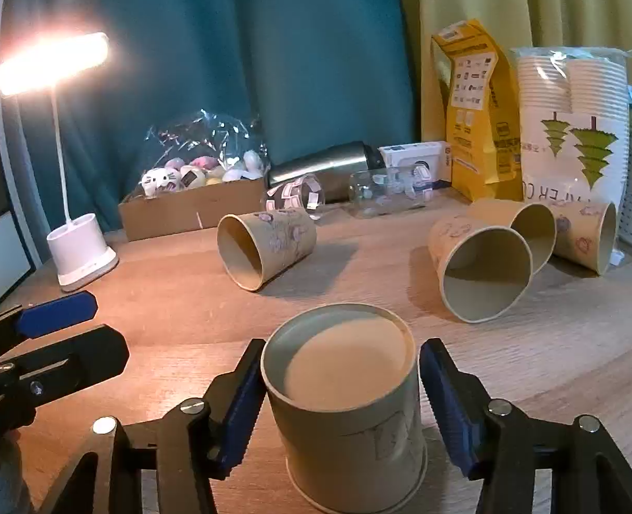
the table located at (584,347) distance to camera: 160mm.
further back: the spot at pixel (275,231) or the spot at pixel (295,375): The spot at pixel (275,231).
farther object (the spot at pixel (268,2) | the upturned cup located at (351,419)): The spot at pixel (268,2).
